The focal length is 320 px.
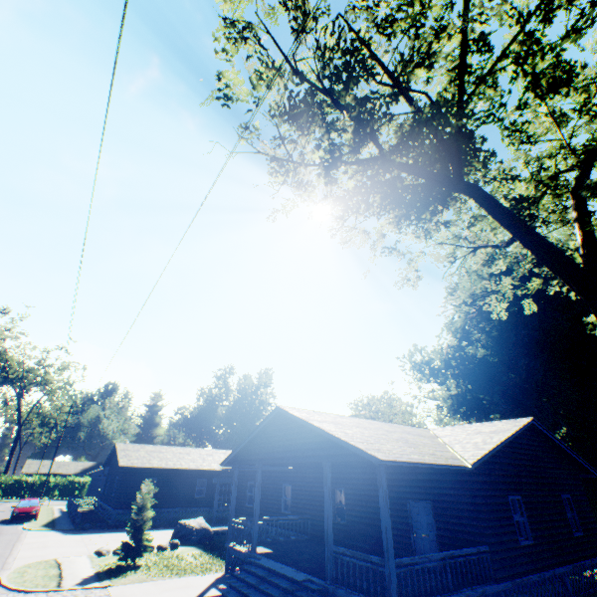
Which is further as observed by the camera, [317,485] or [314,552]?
[317,485]

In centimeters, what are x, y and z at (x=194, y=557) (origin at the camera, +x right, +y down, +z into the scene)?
(-562, 1400, 1673)

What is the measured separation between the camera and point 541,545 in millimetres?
12545

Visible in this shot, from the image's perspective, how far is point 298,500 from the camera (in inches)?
752

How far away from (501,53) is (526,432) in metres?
15.9

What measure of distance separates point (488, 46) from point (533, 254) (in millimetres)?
4526

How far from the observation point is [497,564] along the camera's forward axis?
10.6 m

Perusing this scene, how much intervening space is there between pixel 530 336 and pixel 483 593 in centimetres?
2576

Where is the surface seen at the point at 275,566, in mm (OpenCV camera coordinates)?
(-859, 9765, 11337)

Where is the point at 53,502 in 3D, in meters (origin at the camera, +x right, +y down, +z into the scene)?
(-33.49, 27.94, 42.04)

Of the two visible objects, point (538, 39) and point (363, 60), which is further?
point (538, 39)

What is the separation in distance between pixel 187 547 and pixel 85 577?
7606mm

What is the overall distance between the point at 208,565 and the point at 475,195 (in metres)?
19.4

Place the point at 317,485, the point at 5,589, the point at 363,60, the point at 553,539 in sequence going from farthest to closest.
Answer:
the point at 317,485
the point at 553,539
the point at 5,589
the point at 363,60

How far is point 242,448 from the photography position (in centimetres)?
1568

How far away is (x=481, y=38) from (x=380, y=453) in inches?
426

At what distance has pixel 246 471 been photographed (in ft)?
82.5

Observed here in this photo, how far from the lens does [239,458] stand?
16.5 m

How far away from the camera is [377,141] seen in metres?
10.5

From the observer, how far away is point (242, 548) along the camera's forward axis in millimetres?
13992

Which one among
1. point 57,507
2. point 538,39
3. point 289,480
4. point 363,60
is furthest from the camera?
point 57,507

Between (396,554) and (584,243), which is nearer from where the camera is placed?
(584,243)

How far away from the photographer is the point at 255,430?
14947mm
